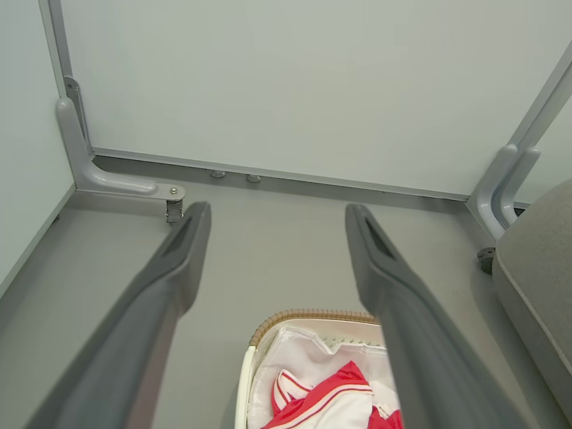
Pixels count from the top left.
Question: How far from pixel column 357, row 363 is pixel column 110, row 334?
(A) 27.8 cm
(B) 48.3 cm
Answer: B

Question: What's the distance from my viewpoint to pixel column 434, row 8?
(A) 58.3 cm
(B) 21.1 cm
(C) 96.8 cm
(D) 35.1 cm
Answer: A

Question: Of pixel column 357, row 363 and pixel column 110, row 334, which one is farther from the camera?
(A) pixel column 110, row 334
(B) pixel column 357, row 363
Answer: B

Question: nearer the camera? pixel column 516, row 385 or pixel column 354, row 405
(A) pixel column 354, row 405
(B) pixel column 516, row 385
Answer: A

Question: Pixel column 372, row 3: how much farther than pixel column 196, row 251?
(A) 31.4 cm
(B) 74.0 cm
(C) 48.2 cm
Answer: C

